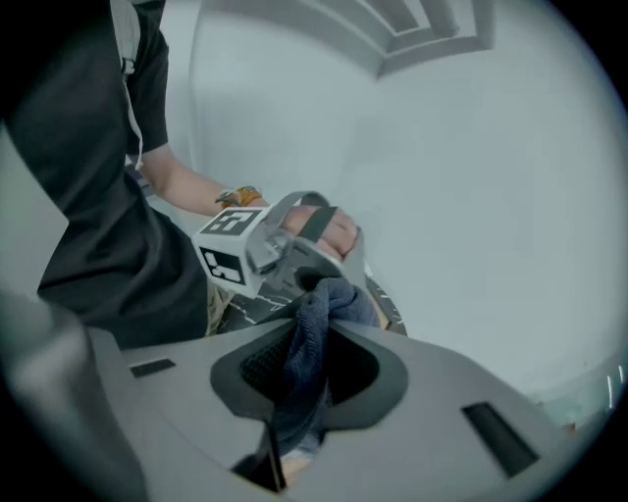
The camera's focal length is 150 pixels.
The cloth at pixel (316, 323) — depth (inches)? Its depth is about 4 in.
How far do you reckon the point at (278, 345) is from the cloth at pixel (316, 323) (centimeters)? My estimate is 3 cm.
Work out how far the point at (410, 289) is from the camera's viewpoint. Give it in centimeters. 71 cm or so.
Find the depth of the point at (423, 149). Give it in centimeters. The depth is 52 cm.
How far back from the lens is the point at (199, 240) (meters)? It's roughly 0.11 m from the lens.
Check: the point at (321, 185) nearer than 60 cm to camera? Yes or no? no
